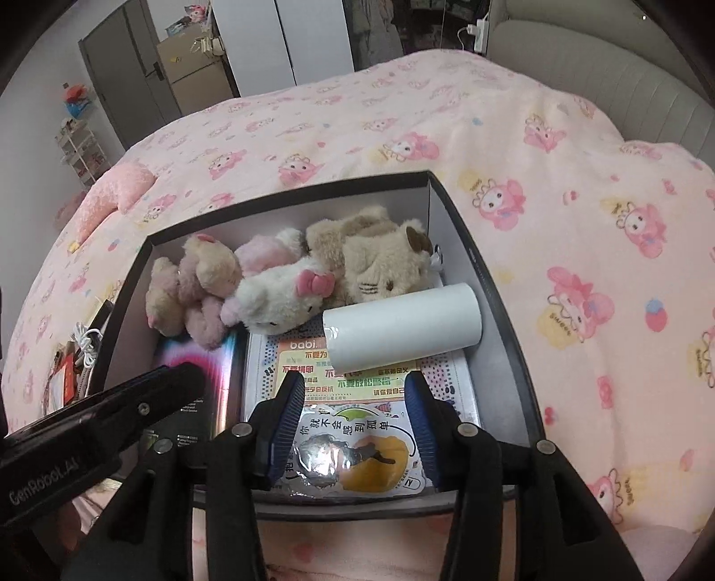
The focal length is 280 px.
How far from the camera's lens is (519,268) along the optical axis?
0.240m

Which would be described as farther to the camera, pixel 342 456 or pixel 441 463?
pixel 342 456

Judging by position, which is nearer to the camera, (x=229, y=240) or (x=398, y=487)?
(x=398, y=487)

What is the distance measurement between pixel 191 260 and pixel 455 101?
47.1 centimetres

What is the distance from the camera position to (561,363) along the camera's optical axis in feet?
0.600

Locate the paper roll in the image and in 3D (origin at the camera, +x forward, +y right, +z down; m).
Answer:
(402, 326), at (0.166, 0.030, 0.013)

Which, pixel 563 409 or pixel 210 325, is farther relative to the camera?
pixel 210 325

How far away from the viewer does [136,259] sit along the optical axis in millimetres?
212

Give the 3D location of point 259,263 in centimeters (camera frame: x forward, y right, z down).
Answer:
(20.5, -7.3, -3.3)

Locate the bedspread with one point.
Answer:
(559, 188)

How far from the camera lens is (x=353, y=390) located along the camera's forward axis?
0.186 metres

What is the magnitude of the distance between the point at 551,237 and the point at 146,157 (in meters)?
1.179

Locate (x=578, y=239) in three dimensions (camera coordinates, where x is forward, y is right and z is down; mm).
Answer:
(220, 244, -72)

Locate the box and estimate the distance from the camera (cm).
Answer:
(487, 286), 14.6 cm

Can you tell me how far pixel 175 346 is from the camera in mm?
226

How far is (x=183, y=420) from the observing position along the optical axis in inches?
7.21

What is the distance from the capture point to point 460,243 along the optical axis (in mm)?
182

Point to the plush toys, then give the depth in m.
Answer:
(286,286), 0.185 m

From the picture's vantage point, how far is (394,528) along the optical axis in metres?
0.151

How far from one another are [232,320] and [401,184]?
18.5 cm

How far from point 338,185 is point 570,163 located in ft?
1.060

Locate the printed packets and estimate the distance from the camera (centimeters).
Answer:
[358,429], 17.0 centimeters
